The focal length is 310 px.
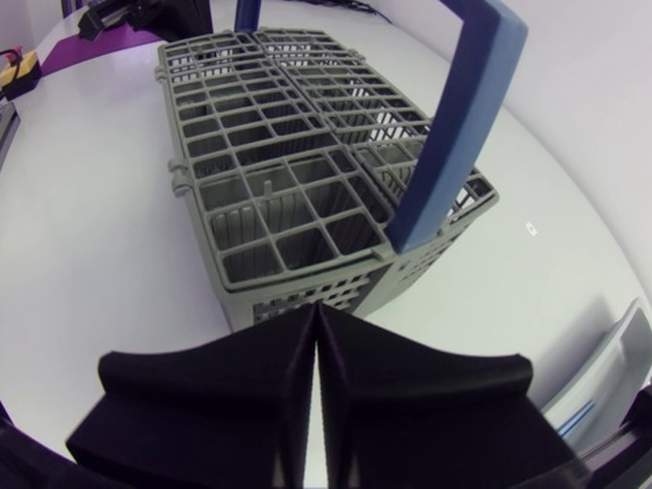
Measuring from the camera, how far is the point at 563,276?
0.298m

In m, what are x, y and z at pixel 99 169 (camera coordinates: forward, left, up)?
(0.248, 0.232, 0.074)

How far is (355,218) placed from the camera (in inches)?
4.56

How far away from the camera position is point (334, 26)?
59.5 centimetres

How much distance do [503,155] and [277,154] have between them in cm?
42.0

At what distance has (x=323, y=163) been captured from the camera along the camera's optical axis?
12.5cm

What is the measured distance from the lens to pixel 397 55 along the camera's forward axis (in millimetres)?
551

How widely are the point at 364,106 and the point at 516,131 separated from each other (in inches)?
19.00

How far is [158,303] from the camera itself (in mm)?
197

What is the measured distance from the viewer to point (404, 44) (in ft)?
2.025

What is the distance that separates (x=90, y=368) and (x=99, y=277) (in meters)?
0.073

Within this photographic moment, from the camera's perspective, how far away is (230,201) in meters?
0.115

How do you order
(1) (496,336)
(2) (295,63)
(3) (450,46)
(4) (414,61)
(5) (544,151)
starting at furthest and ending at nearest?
1. (3) (450,46)
2. (4) (414,61)
3. (5) (544,151)
4. (1) (496,336)
5. (2) (295,63)

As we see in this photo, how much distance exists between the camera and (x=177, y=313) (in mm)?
197

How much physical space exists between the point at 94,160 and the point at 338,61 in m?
0.266

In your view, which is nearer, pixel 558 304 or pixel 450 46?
pixel 558 304

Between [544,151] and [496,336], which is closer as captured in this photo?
[496,336]

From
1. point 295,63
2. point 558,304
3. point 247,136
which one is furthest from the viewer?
point 558,304

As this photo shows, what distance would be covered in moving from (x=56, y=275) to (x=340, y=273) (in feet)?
0.790

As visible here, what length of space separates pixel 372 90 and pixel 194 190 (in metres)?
0.137

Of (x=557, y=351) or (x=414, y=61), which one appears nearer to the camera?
(x=557, y=351)

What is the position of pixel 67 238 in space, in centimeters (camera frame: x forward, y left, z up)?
(20.2, 22.7, 0.2)

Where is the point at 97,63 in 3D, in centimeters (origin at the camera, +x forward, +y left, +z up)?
(36.4, 40.8, 31.7)
